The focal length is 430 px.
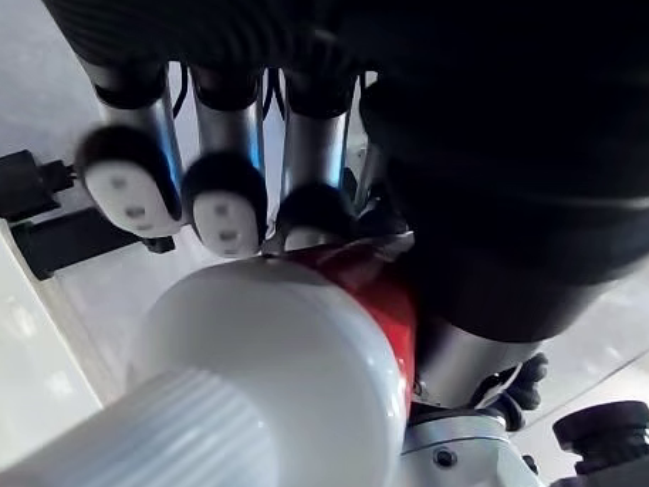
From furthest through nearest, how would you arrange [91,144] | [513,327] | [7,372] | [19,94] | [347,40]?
[19,94]
[7,372]
[91,144]
[513,327]
[347,40]

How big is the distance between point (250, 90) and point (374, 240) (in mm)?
53

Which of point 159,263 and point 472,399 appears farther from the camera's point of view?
point 159,263

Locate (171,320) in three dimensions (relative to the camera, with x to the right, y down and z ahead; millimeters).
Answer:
(-22, 11, 62)

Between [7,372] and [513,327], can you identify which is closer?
[513,327]

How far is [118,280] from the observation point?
444mm

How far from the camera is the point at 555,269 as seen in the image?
6.9cm

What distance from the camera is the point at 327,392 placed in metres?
0.059

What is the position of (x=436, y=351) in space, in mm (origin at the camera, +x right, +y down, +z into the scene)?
(25, 24, 94)

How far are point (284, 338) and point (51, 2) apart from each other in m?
0.067

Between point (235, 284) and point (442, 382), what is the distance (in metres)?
0.064

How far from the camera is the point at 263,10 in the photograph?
66 millimetres

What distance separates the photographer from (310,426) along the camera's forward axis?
0.195ft

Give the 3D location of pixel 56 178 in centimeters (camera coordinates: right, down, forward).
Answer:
(-20.5, -4.9, 33.3)

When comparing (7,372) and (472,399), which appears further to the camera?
(7,372)

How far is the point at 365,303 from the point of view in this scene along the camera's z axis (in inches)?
2.66

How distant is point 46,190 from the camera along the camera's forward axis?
1.068 feet

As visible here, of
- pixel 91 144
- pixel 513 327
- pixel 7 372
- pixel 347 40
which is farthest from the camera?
pixel 7 372

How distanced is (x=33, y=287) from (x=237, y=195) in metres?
0.265

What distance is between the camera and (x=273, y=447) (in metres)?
0.059

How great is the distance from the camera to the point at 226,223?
0.126m

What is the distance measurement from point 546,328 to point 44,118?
43.2 cm

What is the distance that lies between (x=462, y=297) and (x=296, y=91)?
0.072m
